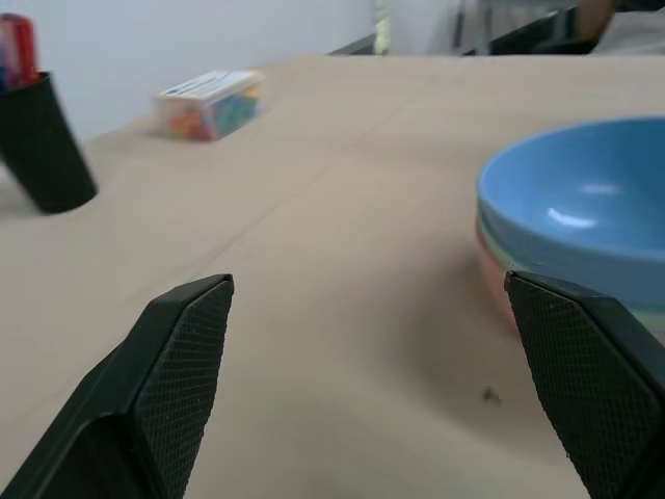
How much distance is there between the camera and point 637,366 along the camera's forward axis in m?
0.060

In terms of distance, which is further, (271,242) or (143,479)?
(271,242)

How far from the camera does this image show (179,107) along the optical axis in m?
0.558

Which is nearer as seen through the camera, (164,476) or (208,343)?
(164,476)

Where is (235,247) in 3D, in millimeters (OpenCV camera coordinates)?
(-78, -2, 335)

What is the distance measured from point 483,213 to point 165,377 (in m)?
0.167

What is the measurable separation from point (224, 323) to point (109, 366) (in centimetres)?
3.6

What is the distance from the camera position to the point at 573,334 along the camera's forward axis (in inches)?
2.93

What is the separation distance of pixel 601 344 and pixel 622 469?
19 millimetres

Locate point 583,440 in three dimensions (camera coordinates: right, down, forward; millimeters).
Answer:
(44, 33, 71)

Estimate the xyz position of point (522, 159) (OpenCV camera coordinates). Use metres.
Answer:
(0.109, -0.052, 0.235)

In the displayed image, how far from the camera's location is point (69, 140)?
1.376ft

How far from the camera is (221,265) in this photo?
0.318 metres

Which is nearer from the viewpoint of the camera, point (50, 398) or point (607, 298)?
point (607, 298)

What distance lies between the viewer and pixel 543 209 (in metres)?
0.246

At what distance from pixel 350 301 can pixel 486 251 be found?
96 mm

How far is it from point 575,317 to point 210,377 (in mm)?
71

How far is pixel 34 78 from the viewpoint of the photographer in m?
0.392

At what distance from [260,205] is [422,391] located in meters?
0.240

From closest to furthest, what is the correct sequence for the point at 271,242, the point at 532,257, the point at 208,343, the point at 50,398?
the point at 208,343, the point at 532,257, the point at 50,398, the point at 271,242

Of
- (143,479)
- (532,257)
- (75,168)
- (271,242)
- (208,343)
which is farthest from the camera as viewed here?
(75,168)

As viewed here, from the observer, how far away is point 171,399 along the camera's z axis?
0.066 metres

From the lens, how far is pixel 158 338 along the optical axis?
0.067m
